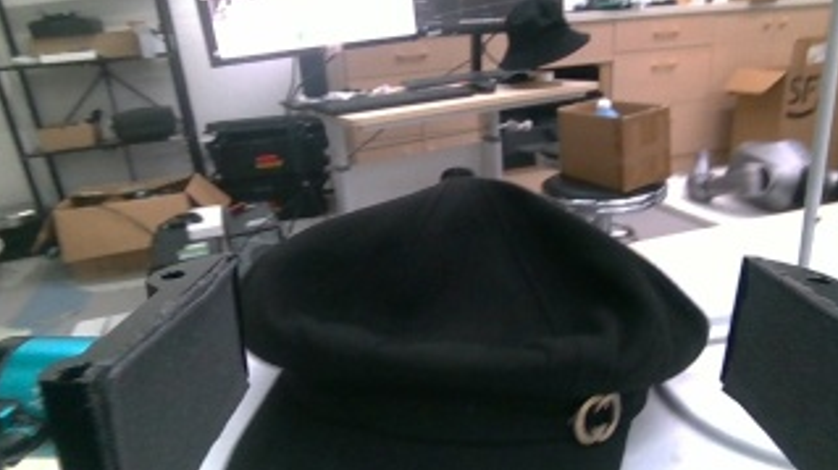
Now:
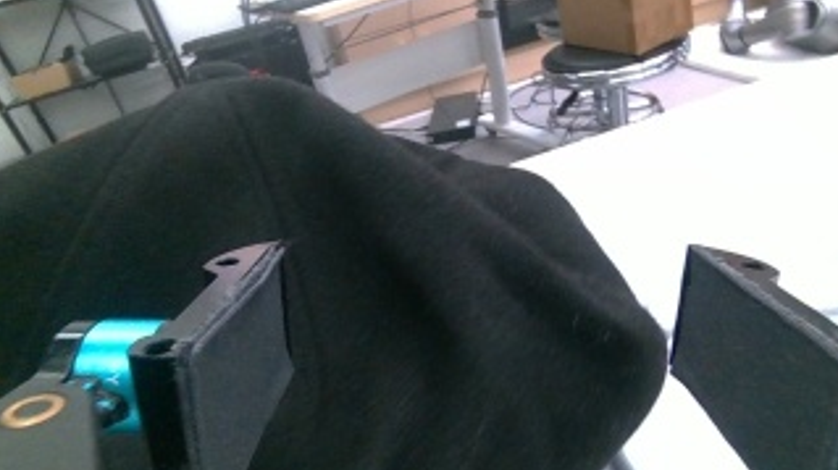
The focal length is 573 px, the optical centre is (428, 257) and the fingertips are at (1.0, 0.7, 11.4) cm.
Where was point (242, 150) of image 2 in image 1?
[489, 214]
